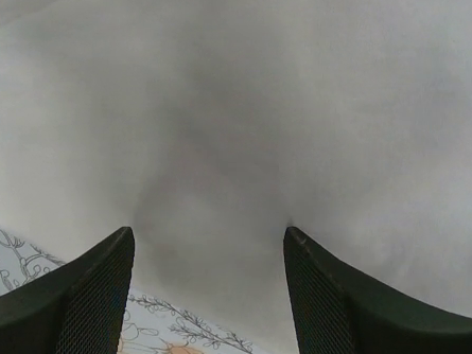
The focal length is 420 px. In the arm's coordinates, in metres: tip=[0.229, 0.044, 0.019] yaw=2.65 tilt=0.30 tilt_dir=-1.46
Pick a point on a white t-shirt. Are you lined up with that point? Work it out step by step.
White t-shirt: pixel (296, 81)
Going straight down, the gripper lands at: (211, 219)
Error right in the image ≈ 0.025 m
Error up in the image ≈ 0.057 m
Image right, in the arm's axes = (cos(yaw), sin(yaw)) = (cos(2.65), sin(2.65)) = (-0.882, 0.472)
Image up, in the arm's axes = (-sin(yaw), cos(yaw)) = (-0.472, -0.882)
Move = error right × image right + error up × image up = 0.025 × (-0.882, 0.472) + 0.057 × (-0.472, -0.882) = (-0.049, -0.038) m
Target = tip + move = (0.229, 0.044) + (-0.049, -0.038) = (0.180, 0.006) m
Length of the move = √((-0.049)² + (-0.038)²) = 0.062 m
Lined up (within 0.02 m)? 0.062 ≥ 0.02, so no
